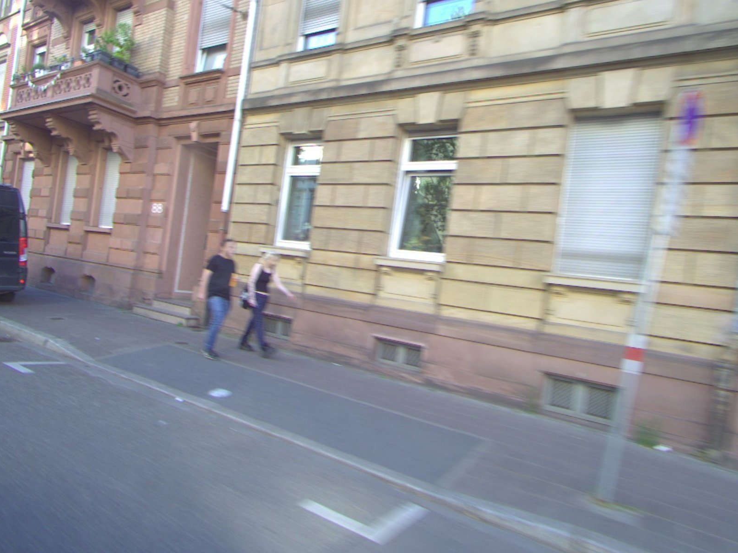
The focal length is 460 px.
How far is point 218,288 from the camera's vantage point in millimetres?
7131

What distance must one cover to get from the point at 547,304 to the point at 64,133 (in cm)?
1273

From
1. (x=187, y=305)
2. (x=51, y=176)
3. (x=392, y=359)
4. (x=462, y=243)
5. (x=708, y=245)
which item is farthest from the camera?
(x=51, y=176)

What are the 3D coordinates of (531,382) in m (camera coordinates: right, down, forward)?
(2.15, 1.35, 5.90)

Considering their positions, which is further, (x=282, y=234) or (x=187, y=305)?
(x=187, y=305)

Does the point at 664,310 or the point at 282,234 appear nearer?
the point at 664,310

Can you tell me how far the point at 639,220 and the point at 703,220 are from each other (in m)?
0.72

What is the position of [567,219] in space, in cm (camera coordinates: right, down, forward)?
(274, -76, 617)

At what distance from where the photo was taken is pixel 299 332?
822cm

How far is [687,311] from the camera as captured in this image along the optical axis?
16.5ft

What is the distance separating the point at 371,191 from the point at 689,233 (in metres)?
4.57

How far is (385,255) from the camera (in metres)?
7.59

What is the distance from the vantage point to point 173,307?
10408 mm

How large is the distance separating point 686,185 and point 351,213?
17.0 ft

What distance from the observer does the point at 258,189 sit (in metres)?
9.22

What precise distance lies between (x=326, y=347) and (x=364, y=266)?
59.6 inches

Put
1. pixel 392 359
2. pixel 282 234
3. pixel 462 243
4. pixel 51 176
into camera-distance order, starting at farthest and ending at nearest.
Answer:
pixel 51 176 → pixel 282 234 → pixel 392 359 → pixel 462 243

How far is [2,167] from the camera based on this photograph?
19.3m

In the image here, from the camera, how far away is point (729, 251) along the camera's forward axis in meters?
4.88

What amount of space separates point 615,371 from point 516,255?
6.17 feet

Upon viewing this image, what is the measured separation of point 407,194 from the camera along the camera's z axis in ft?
25.9

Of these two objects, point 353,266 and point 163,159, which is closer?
point 353,266

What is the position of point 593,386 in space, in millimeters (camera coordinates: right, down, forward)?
(2857, 1355, 5626)
